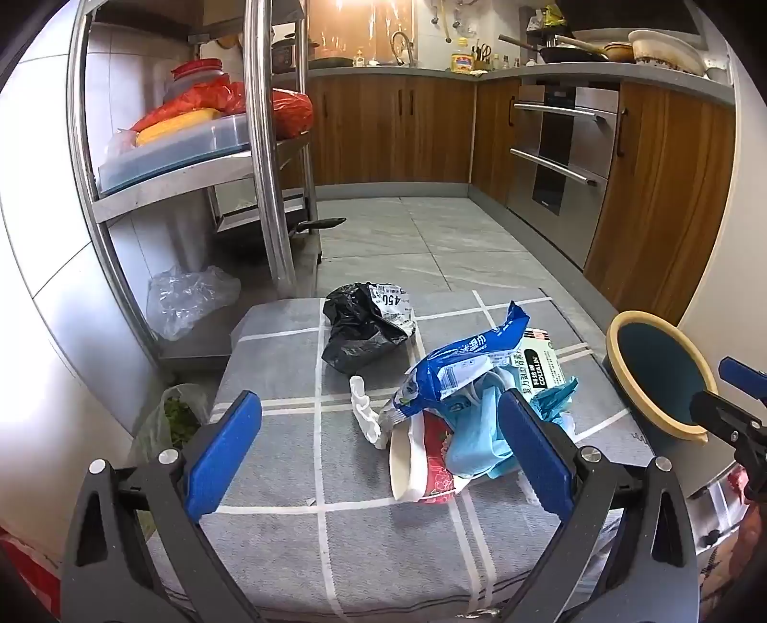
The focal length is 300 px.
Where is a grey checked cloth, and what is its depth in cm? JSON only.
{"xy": [310, 531], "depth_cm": 19.7}
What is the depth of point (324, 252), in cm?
109.5
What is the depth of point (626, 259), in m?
0.584
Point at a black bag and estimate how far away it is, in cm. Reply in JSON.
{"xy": [360, 334], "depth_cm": 33.7}
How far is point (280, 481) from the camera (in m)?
0.233
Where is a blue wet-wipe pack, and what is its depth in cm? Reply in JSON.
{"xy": [483, 347], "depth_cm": 22.5}
